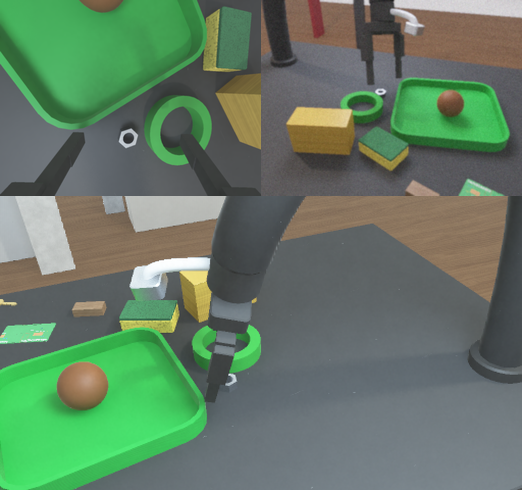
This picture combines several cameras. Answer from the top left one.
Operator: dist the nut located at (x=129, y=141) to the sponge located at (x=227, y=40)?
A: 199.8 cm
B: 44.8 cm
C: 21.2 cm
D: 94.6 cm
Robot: C
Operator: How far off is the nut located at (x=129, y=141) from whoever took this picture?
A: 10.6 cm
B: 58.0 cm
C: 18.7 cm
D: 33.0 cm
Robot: C
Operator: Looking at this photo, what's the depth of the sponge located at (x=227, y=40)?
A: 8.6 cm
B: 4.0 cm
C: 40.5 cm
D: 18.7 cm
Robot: D
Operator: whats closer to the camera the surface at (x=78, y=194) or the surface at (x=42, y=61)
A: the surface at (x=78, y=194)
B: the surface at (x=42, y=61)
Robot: B
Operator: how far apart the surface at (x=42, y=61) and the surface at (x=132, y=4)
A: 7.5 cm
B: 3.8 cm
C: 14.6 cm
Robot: C
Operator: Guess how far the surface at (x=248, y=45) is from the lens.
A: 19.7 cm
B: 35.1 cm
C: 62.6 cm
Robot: A
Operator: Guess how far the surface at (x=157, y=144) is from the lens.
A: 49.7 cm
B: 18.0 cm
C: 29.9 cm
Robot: B
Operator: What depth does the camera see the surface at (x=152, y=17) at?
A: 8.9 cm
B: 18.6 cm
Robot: B
